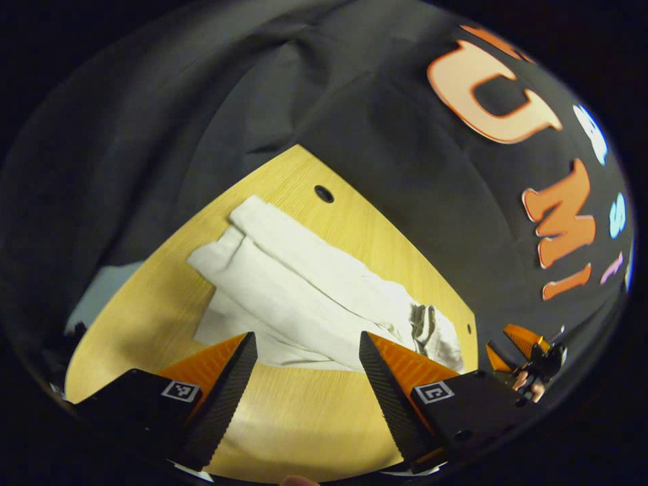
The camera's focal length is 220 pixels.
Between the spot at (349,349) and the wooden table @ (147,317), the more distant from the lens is the spot at (349,349).
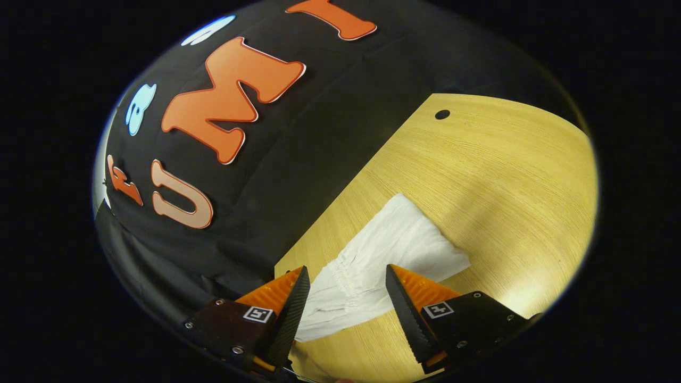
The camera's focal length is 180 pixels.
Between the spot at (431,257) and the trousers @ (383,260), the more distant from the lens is the trousers @ (383,260).
